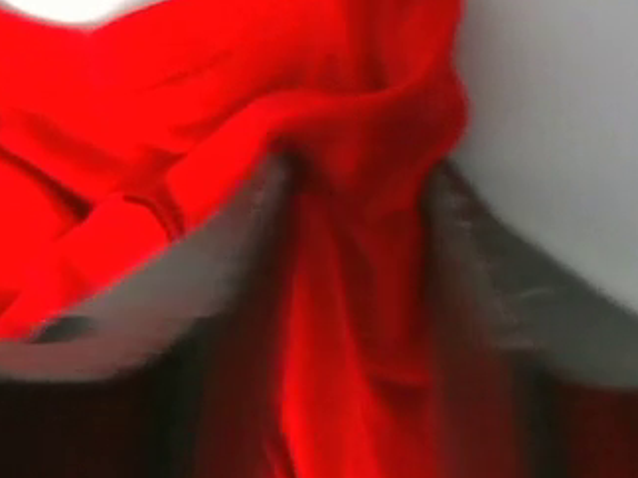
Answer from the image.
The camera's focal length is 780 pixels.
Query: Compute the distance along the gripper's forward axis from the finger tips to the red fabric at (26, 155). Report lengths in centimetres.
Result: about 5 centimetres
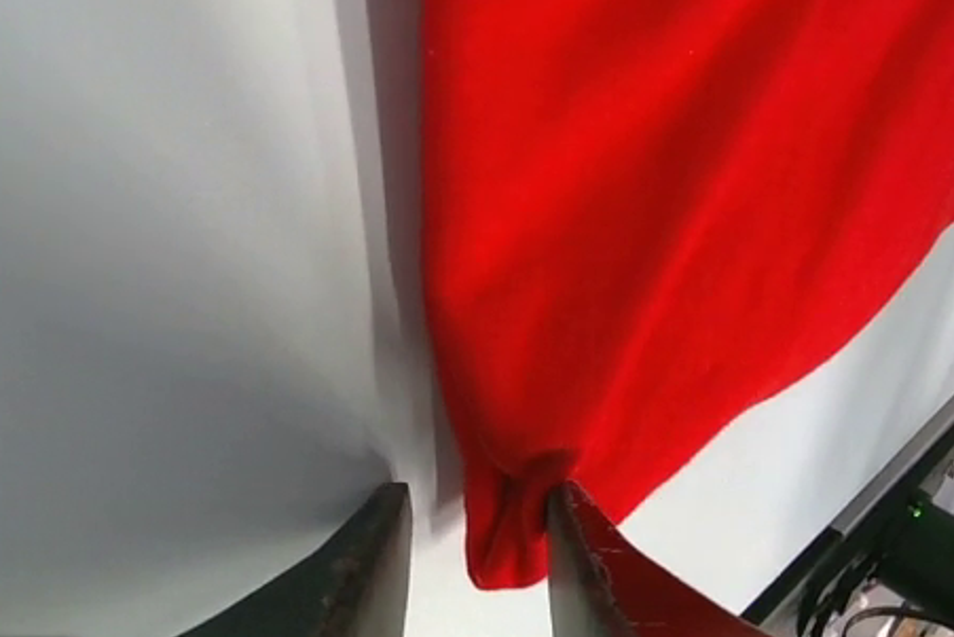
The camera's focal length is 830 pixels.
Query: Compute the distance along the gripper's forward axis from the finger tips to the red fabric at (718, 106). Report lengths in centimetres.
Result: about 6 centimetres
